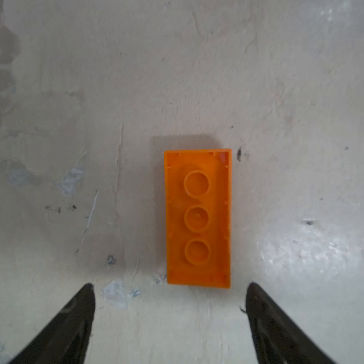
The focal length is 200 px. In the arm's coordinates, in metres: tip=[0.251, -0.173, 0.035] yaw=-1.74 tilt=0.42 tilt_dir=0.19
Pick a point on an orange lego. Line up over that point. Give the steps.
Orange lego: at (198, 217)
Where the gripper would land: (170, 281)
Error right in the picture ≈ 0.013 m
Error up in the picture ≈ 0.032 m
Picture right, in the arm's axes = (cos(yaw), sin(yaw)) = (cos(-1.74), sin(-1.74)) = (-0.168, -0.986)
Picture up, in the arm's axes = (-sin(yaw), cos(yaw)) = (0.986, -0.168)
Move = error right × picture right + error up × picture up = 0.013 × (-0.168, -0.986) + 0.032 × (0.986, -0.168) = (0.029, -0.018) m
Target = tip + move = (0.251, -0.173) + (0.029, -0.018) = (0.280, -0.191) m
Distance to move = √(0.029² + (-0.018)²) = 0.034 m
Lined up to begin with (within 0.02 m)? 0.034 ≥ 0.02, so no
